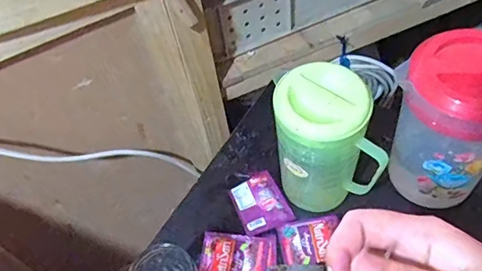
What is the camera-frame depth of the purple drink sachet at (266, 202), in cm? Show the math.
Edges: (253, 173), (277, 227)
Physical size across the line of sight ≈ 8.5 cm
Apparent size = √((277 − 253)² + (227 − 173)²) = 59 px
Focal length ≈ 460 px
Distance = focal length × physical size / apparent size = 460 × 8.5 / 59 = 66.3 cm
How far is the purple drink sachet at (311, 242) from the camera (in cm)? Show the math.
Edges: (276, 229), (334, 229)
Physical size across the line of sight ≈ 7.9 cm
Apparent size = 334 − 276 = 58 px
Distance = focal length × physical size / apparent size = 460 × 7.9 / 58 = 62.7 cm
